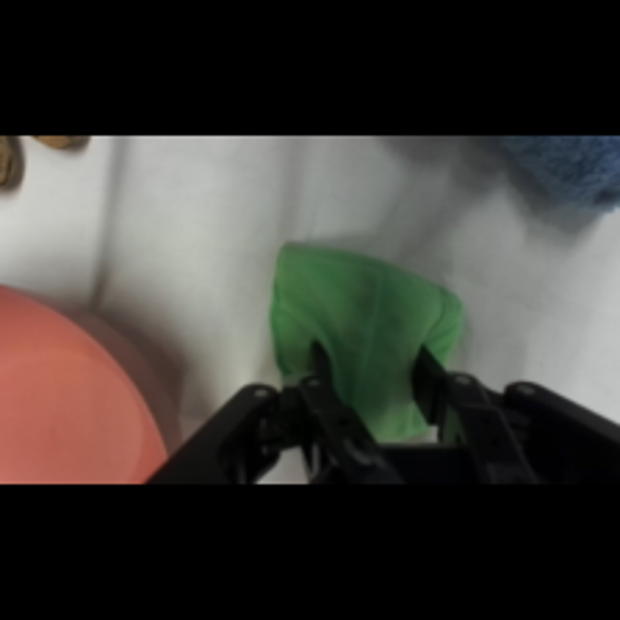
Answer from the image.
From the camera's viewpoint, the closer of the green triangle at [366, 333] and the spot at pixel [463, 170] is the green triangle at [366, 333].
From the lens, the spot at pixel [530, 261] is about 18 cm away.
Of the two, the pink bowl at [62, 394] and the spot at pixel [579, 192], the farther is the pink bowl at [62, 394].
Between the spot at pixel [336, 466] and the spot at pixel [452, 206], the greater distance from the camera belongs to the spot at pixel [452, 206].
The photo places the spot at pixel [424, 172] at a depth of 18 cm.
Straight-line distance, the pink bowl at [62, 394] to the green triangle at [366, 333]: 17 cm.
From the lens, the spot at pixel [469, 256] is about 18 cm away.
